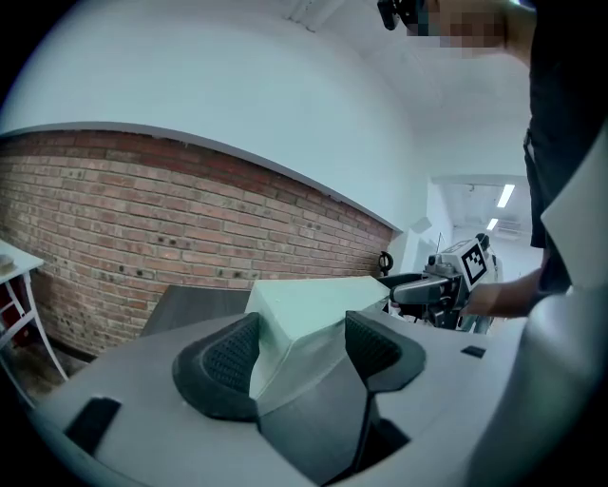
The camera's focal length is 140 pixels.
Quick one: depth of the box at x=313, y=299?
Options: 4.8 centimetres | 10.6 centimetres
Answer: 10.6 centimetres
Tell me which of the spot at x=228, y=174 and the spot at x=287, y=234 sits nearer to the lens.
Options: the spot at x=228, y=174 | the spot at x=287, y=234
Answer: the spot at x=228, y=174
Estimate the camera's range to the spot at x=176, y=230.
Options: 92.4 centimetres | 53.2 centimetres | 160.5 centimetres | 30.6 centimetres
Answer: 53.2 centimetres
